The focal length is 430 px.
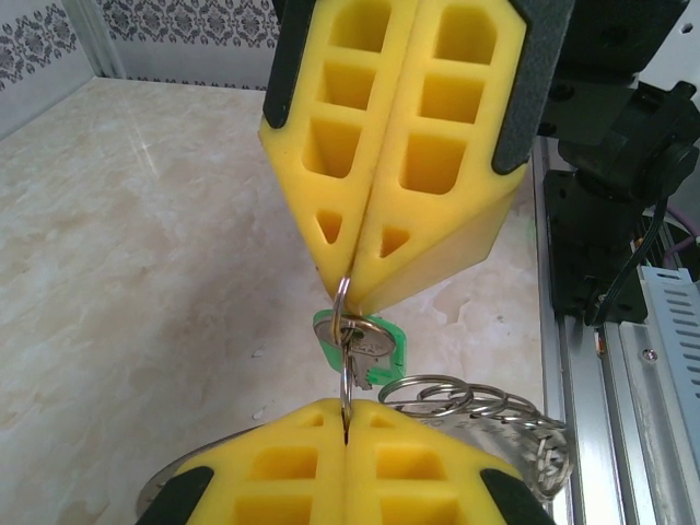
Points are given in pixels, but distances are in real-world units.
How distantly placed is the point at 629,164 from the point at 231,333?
1.075ft

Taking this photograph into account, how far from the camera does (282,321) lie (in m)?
0.36

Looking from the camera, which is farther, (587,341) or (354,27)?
(587,341)

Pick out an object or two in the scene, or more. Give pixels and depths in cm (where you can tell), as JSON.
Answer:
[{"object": "thin ring", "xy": [342, 327]}, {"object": "key", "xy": [377, 340], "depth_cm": 9.1}]

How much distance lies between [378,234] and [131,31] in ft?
2.80

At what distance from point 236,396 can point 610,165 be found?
1.064 feet

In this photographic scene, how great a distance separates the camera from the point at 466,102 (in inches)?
3.09

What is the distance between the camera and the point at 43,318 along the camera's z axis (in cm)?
37.5

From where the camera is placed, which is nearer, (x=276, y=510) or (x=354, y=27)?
(x=276, y=510)

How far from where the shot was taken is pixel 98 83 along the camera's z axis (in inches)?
28.17

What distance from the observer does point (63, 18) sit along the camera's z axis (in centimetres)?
70.4

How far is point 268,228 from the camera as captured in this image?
17.51 inches

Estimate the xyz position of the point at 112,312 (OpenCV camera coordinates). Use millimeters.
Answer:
(-204, 41, 377)

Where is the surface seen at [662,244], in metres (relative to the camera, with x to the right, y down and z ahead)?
(0.303, -0.021, 0.404)

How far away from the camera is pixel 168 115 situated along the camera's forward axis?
0.62 m

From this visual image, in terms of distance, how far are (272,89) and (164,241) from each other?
392 mm

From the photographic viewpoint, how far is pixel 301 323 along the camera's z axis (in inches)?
14.17
